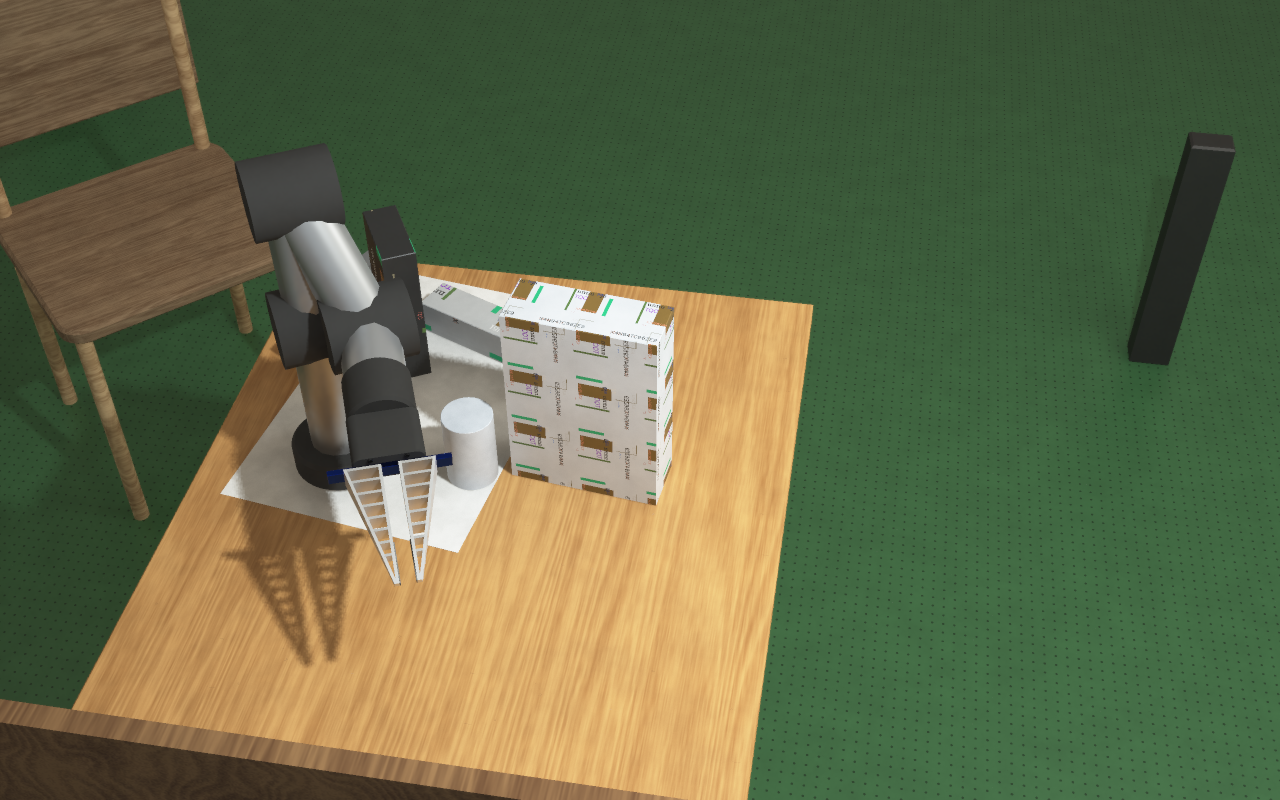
- camera to the box near [588, 389] distance pls
- It's roughly 5.0 ft from the lens.
- camera to the cylinder near [470, 443] distance pls
- It's roughly 5.2 ft from the lens.
- camera to the spot at [565, 405] distance pls
- It's roughly 5.1 ft from the lens.
- camera to the spot at [774, 489] distance pls
- It's roughly 5.4 ft from the lens.
- camera to the spot at [1212, 783] distance pls
- It's roughly 7.8 ft from the lens.
